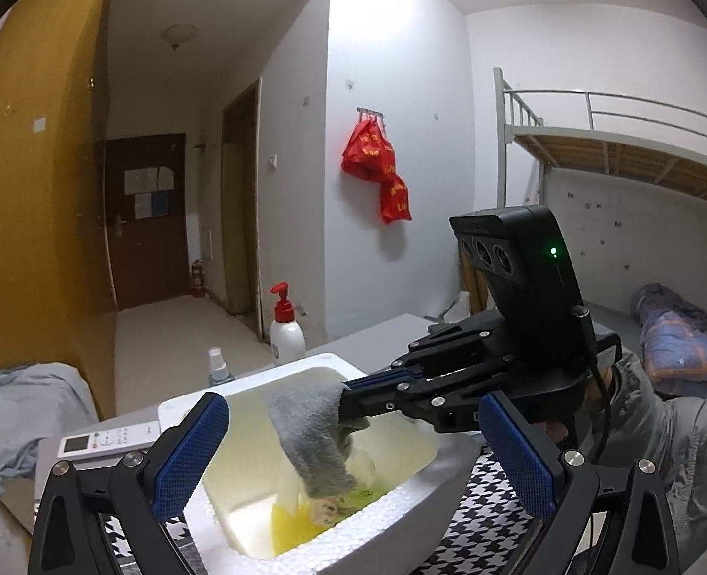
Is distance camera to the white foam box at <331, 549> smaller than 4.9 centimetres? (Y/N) N
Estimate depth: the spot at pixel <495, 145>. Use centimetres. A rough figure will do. It's roughly 221 centimetres from the lens.
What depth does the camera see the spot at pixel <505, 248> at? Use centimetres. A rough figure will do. Roughly 13 centimetres from the viewpoint.
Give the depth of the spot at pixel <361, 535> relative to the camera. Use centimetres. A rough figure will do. That's 11 centimetres.
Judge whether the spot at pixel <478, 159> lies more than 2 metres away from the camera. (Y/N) Y
